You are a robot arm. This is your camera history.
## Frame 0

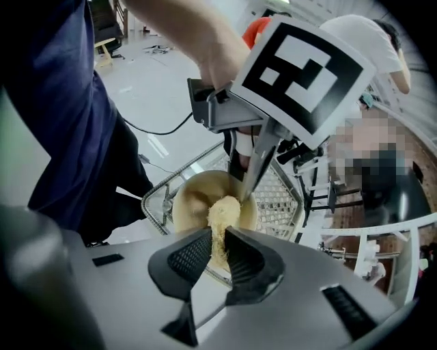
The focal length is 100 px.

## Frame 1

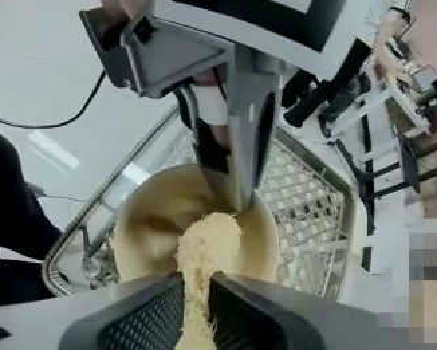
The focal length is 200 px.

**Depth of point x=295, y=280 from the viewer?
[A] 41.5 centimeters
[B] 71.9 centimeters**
[A] 41.5 centimeters

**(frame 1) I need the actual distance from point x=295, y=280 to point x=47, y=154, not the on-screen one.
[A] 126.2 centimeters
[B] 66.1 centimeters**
[A] 126.2 centimeters

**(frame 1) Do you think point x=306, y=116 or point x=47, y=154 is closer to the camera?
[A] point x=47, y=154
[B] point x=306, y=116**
[A] point x=47, y=154

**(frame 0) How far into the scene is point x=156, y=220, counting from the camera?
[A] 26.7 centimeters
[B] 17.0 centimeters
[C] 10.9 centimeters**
[A] 26.7 centimeters

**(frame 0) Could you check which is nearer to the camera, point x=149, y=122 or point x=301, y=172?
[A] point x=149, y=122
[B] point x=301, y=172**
[A] point x=149, y=122

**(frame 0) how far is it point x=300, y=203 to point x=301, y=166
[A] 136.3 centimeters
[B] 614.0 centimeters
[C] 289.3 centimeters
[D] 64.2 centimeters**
[A] 136.3 centimeters

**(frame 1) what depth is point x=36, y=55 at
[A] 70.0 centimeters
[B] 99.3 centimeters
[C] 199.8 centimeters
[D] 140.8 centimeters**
[B] 99.3 centimeters

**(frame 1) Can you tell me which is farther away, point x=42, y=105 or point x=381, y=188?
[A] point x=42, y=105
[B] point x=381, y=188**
[B] point x=381, y=188

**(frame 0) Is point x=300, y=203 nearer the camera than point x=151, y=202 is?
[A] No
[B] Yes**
[A] No

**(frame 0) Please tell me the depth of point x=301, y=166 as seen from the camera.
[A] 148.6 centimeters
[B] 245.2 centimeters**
[A] 148.6 centimeters

